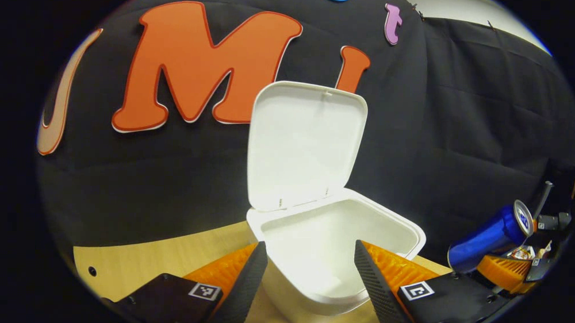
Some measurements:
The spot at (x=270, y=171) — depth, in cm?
29.2 centimetres.
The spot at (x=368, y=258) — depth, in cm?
10.3 centimetres.
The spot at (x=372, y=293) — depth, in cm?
7.8 centimetres.
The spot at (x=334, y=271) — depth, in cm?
39.6 centimetres.
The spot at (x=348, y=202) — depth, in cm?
37.6 centimetres.
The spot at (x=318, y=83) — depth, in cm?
56.5 centimetres.
